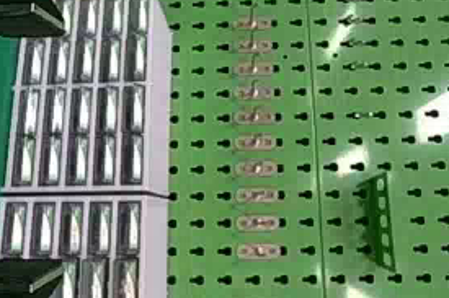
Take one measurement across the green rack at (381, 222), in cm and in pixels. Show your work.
Physical size: about 15.4 cm
Edges: (373, 177), (380, 266)
Size in the image = sqrt((380 - 373)^2 + (266 - 177)^2) = 89 px
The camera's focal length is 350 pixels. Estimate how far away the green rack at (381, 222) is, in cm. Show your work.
Distance = focal length * physical size / size in the image = 350 * 15.4 / 89 = 60.6 cm
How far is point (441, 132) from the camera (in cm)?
65.9
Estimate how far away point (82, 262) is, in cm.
48.1
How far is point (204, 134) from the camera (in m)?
0.68
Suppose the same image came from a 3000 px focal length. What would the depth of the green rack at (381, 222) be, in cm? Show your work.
Distance = focal length * physical size / size in the image = 3000 * 15.4 / 89 = 519.1 cm
